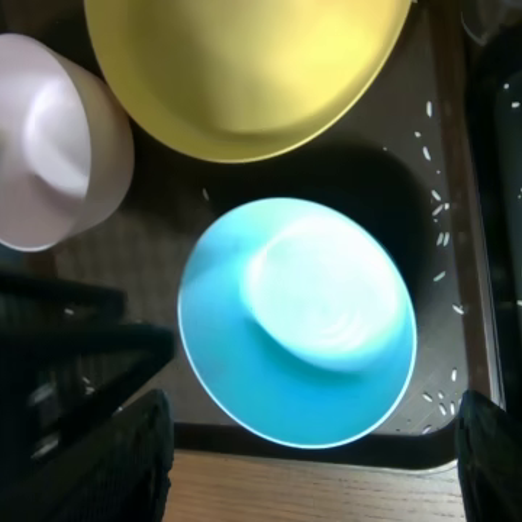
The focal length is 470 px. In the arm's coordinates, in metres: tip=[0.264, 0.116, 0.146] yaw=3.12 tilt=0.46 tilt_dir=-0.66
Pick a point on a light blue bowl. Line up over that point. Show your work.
Light blue bowl: pixel (299, 318)
Going straight down, the gripper lands at: (424, 283)
Error right in the picture ≈ -0.066 m
Error up in the picture ≈ -0.024 m
Picture right, in the arm's axes = (cos(yaw), sin(yaw)) = (cos(3.12), sin(3.12)) = (-1.000, 0.022)
Picture up, in the arm's axes = (-sin(yaw), cos(yaw)) = (-0.022, -1.000)
Move = error right × picture right + error up × picture up = -0.066 × (-1.000, 0.022) + (-0.024) × (-0.022, -1.000) = (0.067, 0.023) m
New position = tip + move = (0.264, 0.116) + (0.067, 0.023) = (0.331, 0.139) m
Length of the move = √(0.067² + 0.023²) = 0.071 m
Lined up before moving (within 0.02 m)? 0.071 ≥ 0.02, so no
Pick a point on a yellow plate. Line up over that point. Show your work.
Yellow plate: pixel (237, 74)
Going straight down, the gripper lands at: (424, 283)
Error right in the picture ≈ -0.102 m
Error up in the picture ≈ 0.108 m
Picture right, in the arm's axes = (cos(yaw), sin(yaw)) = (cos(3.12), sin(3.12)) = (-1.000, 0.022)
Picture up, in the arm's axes = (-sin(yaw), cos(yaw)) = (-0.022, -1.000)
Move = error right × picture right + error up × picture up = -0.102 × (-1.000, 0.022) + 0.108 × (-0.022, -1.000) = (0.100, -0.110) m
New position = tip + move = (0.264, 0.116) + (0.100, -0.110) = (0.364, 0.006) m
Length of the move = √(0.100² + (-0.110)²) = 0.149 m
Lined up before moving (within 0.02 m)? 0.149 ≥ 0.02, so no
